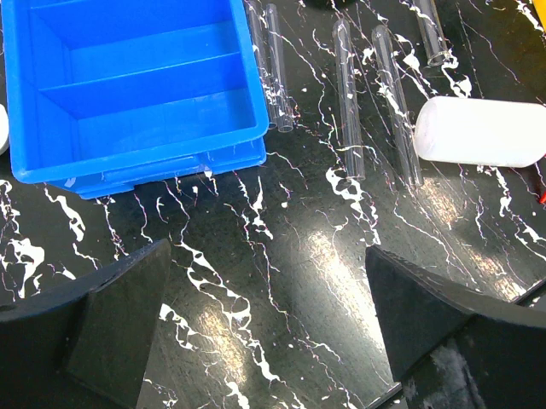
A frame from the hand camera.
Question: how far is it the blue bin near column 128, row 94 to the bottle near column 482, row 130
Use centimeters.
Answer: roughly 32.7 cm

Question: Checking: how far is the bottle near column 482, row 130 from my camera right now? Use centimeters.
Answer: roughly 29.2 cm

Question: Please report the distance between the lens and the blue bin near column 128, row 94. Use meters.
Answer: roughly 0.315 m

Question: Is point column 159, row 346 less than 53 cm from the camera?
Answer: yes

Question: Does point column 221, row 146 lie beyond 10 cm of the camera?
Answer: yes

